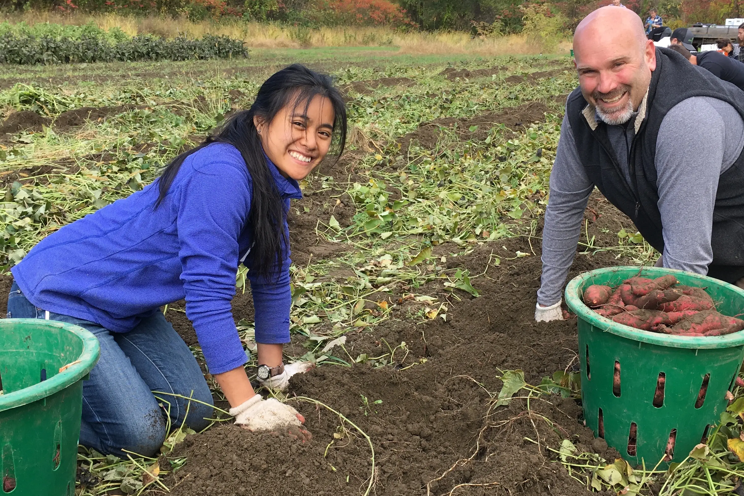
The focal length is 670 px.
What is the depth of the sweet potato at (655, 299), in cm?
212.5
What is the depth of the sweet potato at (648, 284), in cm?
221.1
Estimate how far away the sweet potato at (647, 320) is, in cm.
203.1
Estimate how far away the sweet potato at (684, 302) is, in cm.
206.6
